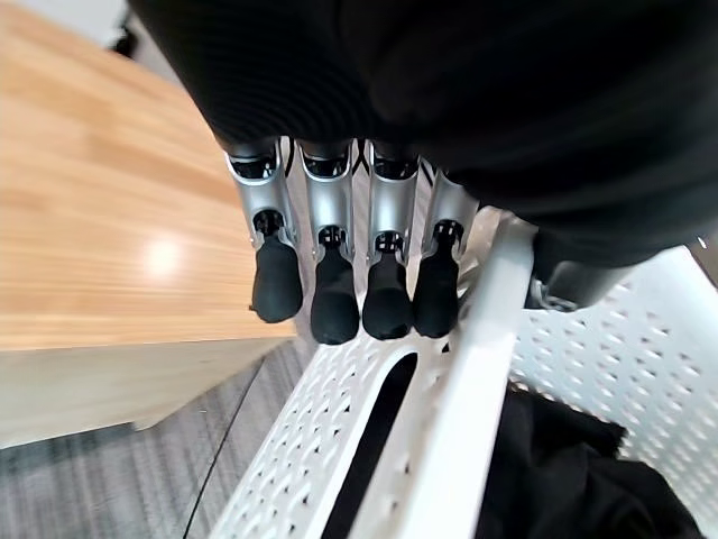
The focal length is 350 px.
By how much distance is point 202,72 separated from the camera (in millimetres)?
60

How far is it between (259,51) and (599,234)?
2.62 inches

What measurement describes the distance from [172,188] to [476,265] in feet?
1.231

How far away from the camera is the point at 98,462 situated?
1.754ft

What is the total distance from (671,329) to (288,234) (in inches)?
7.44

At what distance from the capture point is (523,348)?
22.9 centimetres

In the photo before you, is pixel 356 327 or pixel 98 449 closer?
pixel 356 327

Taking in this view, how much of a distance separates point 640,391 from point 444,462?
7.19 inches

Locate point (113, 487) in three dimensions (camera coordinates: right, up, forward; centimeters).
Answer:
(-38.0, -29.9, 53.5)

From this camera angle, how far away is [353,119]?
6.9 centimetres

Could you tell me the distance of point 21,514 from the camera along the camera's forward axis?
0.449 meters

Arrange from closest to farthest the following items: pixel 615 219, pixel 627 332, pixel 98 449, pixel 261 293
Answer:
pixel 615 219
pixel 261 293
pixel 627 332
pixel 98 449

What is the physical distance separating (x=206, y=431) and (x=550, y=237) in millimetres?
736

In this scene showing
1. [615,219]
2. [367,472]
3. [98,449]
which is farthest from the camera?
[98,449]

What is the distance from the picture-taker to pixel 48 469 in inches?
19.27

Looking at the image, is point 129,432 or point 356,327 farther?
point 129,432

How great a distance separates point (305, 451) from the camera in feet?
0.584

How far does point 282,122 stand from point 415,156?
0.040 meters

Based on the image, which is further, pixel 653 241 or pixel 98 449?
pixel 98 449

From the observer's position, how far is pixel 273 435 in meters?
0.240

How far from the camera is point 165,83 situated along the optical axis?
442 mm

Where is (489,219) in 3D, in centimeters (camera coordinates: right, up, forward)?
(4.3, 2.5, 12.2)

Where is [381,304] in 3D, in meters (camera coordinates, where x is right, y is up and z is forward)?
(0.005, -0.005, 0.109)
